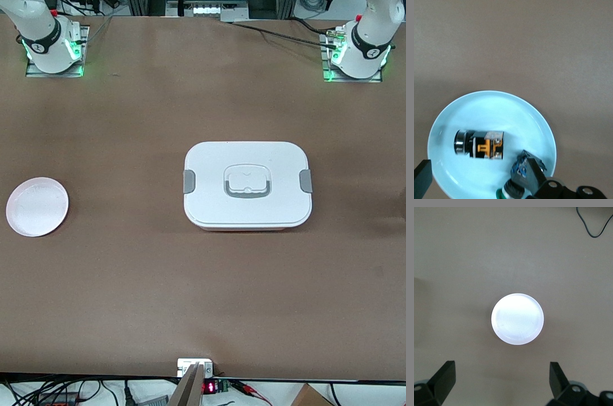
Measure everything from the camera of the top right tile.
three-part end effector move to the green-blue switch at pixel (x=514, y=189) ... Right: 0.044 metres, then down: 0.064 metres, then forward: 0.050 metres.
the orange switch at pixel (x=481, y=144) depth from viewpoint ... 0.210 metres.
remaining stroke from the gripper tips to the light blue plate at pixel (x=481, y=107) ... 0.077 metres.
